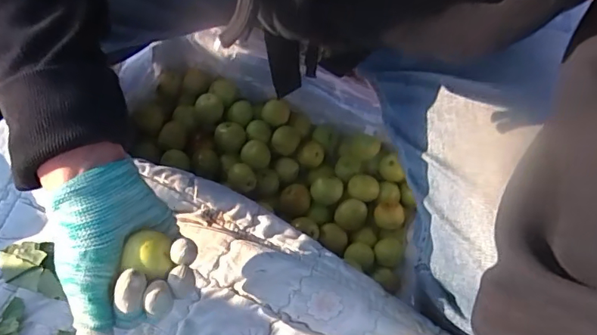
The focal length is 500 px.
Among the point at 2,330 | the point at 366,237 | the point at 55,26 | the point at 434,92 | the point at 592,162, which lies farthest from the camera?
the point at 366,237

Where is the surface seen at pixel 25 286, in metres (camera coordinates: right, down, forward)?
(-0.217, 0.094, 0.369)

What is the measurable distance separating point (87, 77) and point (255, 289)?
0.205 m

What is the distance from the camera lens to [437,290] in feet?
1.341

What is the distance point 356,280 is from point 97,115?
240mm

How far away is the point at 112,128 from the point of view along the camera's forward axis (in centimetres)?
31.3

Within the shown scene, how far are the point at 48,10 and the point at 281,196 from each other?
0.377 metres

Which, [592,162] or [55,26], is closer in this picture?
[592,162]

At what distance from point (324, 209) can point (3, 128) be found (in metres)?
0.374

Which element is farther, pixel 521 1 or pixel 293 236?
pixel 293 236

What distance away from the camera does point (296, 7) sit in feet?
0.836

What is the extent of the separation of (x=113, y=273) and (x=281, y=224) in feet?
0.595

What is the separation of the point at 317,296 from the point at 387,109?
0.197 meters

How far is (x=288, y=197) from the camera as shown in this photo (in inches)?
24.55

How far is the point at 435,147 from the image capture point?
414mm

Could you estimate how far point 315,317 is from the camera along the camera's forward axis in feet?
1.276

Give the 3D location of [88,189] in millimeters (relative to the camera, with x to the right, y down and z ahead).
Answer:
(-127, 13, 289)

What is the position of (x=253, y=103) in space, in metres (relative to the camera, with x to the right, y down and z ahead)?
(-0.062, -0.085, 0.678)

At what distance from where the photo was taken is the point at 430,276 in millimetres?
418

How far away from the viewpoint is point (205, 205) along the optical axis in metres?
0.422

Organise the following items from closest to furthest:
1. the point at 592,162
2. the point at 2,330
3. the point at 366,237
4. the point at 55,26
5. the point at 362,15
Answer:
the point at 592,162 < the point at 362,15 < the point at 55,26 < the point at 2,330 < the point at 366,237

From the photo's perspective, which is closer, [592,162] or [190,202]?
[592,162]

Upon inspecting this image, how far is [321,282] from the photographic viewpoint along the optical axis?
403 millimetres
